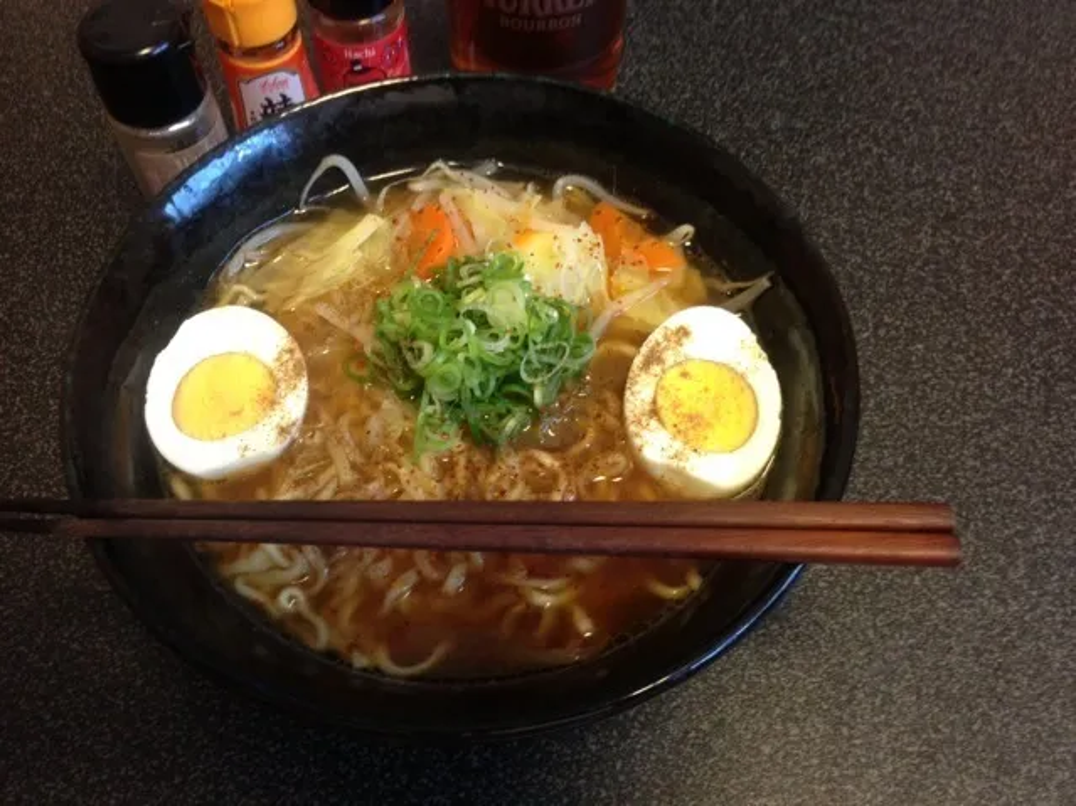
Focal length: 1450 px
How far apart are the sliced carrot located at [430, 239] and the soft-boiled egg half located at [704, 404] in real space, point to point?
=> ~0.097 m
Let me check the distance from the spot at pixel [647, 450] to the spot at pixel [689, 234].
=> ~0.074 m
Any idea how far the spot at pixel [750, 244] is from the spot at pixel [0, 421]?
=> ~0.219 m
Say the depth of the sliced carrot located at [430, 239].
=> ~0.421 m
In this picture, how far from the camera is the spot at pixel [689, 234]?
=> ~0.420 m
